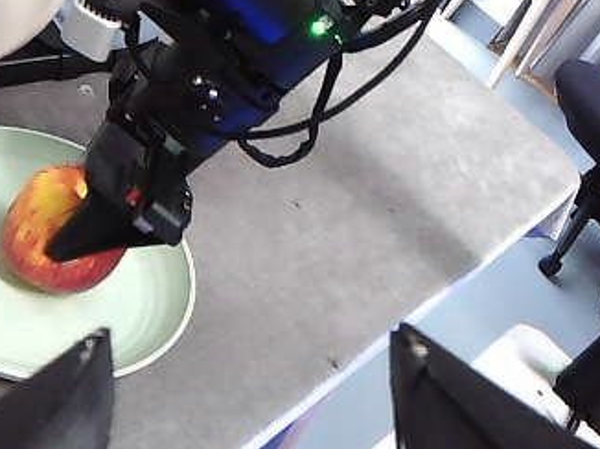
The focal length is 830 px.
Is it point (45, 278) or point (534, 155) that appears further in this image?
point (534, 155)

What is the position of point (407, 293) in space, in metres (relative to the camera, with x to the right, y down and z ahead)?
(0.088, 0.057, 0.697)

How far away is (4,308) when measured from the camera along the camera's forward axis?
46.9 cm

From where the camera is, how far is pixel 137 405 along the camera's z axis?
47.9 centimetres

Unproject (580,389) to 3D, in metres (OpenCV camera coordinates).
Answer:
(0.221, 0.129, 0.683)

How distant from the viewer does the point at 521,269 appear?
2549 mm

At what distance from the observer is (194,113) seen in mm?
414

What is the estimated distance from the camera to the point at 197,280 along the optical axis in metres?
0.578

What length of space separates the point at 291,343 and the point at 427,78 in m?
0.550

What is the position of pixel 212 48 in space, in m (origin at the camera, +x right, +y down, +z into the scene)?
(-0.042, -0.084, 0.393)

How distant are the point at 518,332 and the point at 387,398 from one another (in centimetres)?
113.1

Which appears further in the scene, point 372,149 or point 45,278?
point 372,149

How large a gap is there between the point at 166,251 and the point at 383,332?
18.9 centimetres

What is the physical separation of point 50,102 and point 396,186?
1.124 ft

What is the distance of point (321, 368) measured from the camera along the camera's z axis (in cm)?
58.1

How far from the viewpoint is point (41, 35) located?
649mm

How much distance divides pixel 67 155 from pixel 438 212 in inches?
15.34

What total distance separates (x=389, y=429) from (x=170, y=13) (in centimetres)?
151.4

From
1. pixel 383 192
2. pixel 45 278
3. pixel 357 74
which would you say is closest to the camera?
pixel 45 278

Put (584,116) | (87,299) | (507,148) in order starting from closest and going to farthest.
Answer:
(87,299), (507,148), (584,116)

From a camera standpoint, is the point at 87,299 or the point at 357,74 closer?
the point at 87,299

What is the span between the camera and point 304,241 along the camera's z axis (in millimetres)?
673

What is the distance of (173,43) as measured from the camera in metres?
0.404
